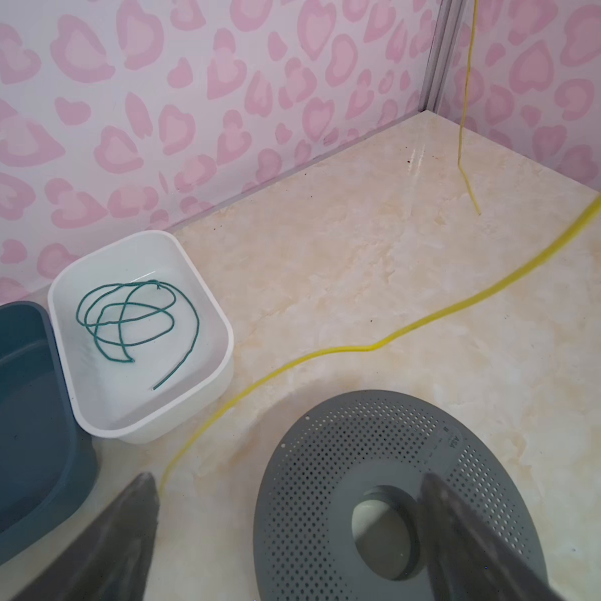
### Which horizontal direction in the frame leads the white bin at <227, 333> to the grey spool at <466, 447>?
right

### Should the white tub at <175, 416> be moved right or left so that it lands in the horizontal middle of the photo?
right

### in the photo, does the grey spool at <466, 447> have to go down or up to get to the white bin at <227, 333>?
up

